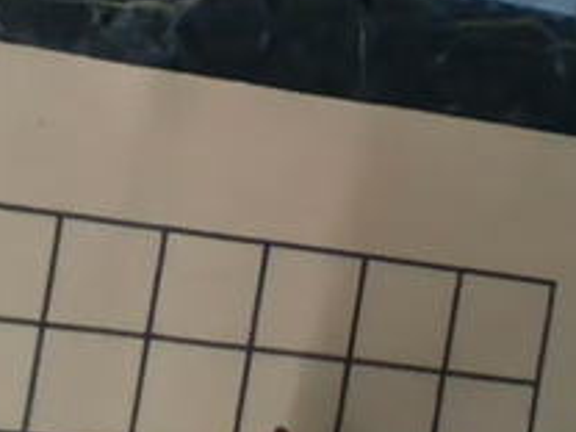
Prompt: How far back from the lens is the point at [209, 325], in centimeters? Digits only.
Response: 27.7

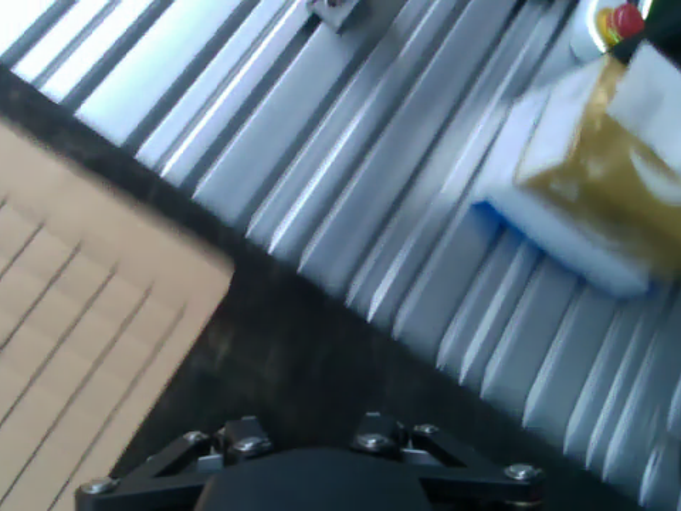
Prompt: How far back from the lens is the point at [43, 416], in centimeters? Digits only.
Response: 34.5

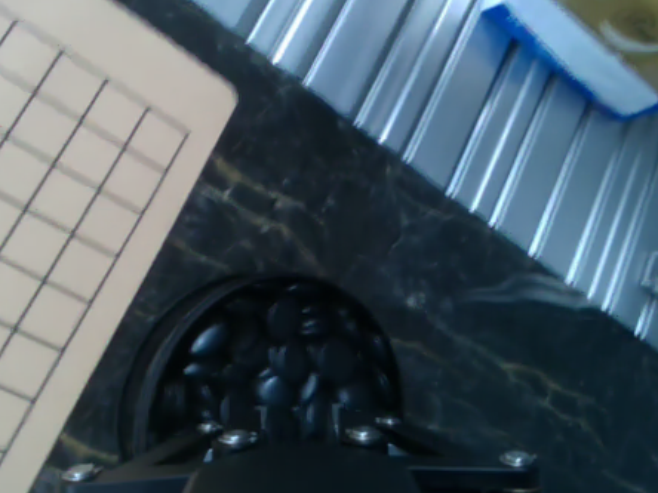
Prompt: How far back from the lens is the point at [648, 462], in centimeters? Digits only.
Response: 49.7

